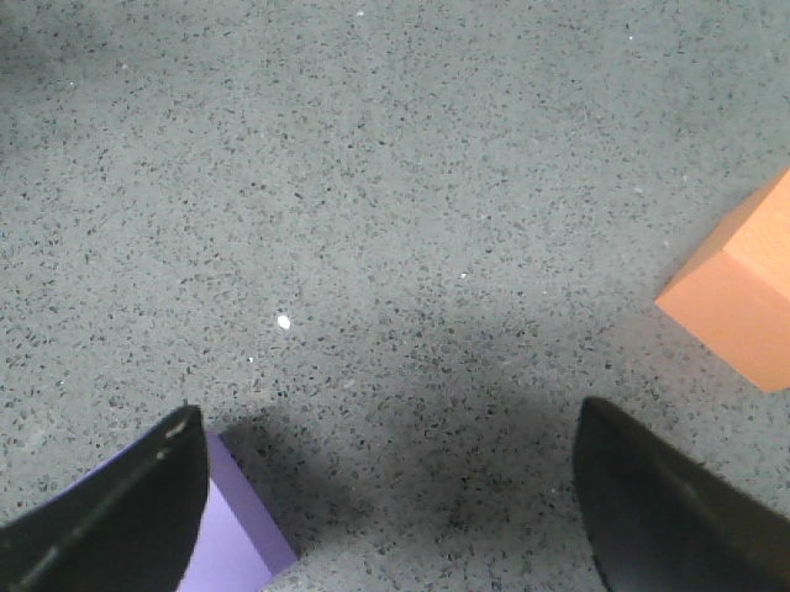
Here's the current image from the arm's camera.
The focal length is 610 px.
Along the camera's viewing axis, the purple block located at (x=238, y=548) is 0.183 metres out.
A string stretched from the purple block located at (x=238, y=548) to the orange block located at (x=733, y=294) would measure 0.197 metres.
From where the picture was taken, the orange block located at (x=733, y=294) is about 0.232 metres away.
